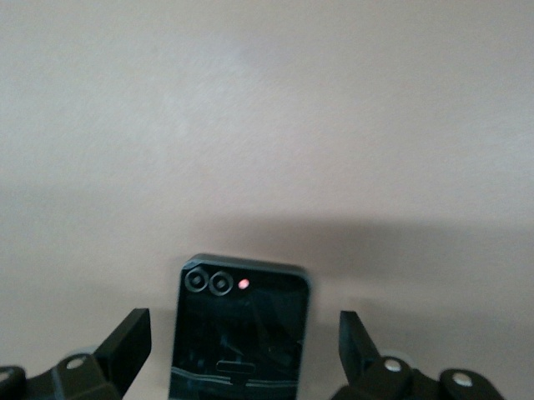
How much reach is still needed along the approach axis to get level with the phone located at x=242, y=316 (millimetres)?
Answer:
9 mm
